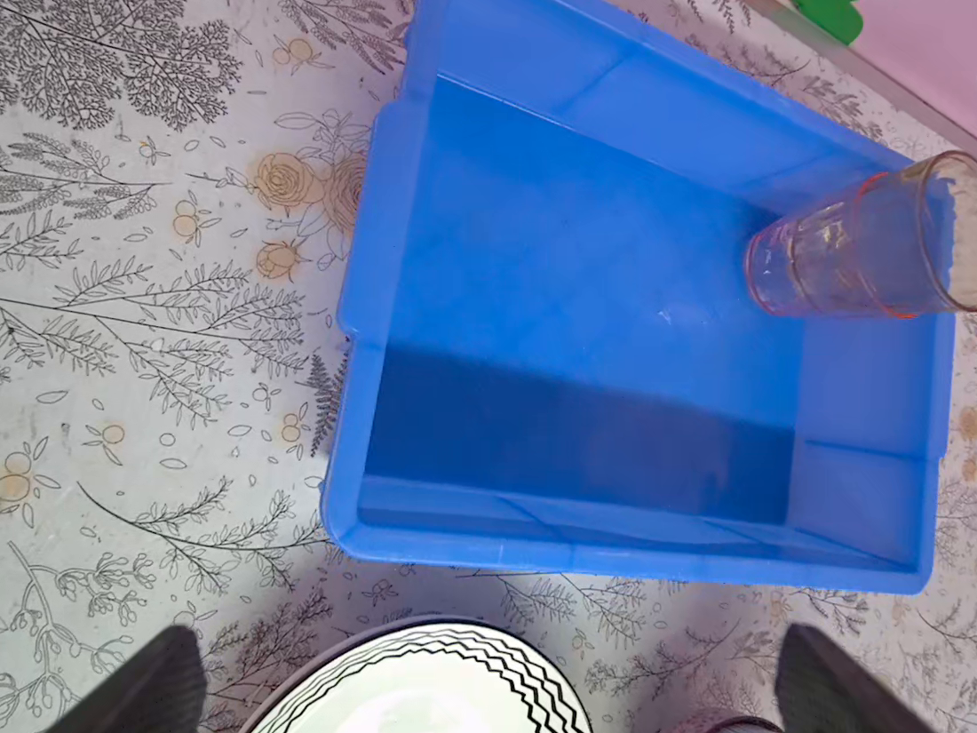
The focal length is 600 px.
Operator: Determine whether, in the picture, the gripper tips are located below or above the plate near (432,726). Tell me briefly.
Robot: The gripper tips appear above the plate near (432,726) in the picture.
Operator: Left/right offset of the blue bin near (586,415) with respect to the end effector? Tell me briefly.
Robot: 2.4 inches right or so.
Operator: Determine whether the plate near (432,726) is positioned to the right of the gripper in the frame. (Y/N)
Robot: N
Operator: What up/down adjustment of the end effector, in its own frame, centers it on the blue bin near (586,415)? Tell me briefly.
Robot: Move the gripper 5.2 inches down.
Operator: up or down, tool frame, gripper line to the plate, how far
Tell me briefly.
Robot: I'd say 9.2 inches down.
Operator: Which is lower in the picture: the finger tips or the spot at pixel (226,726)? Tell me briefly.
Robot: The spot at pixel (226,726) is lower in the picture.
